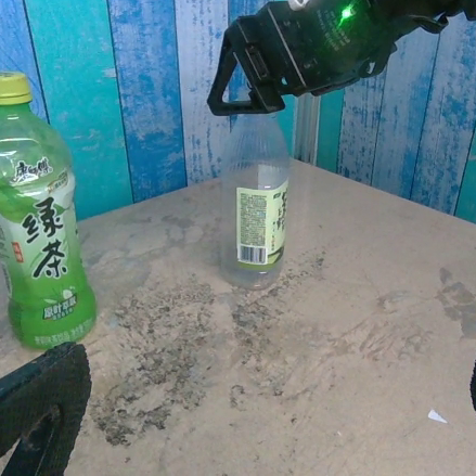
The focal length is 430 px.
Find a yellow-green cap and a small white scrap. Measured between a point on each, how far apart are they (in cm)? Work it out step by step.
Yellow-green cap: pixel (4, 86), depth ≈ 27.3 cm
Small white scrap: pixel (437, 416), depth ≈ 31.5 cm
Offset in the image plane ≈ 37.9 cm
Depth offset = 31.5 - 27.3 = 4.2 cm
Straight-line distance = √(offset in the image plane² + depth offset²) = √(37.9² + 4.2²) = 38.1 cm
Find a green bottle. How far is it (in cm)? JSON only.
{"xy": [31, 240], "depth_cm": 30.8}
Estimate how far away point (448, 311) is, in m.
0.42
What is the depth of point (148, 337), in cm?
37.5
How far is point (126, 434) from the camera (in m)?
0.29
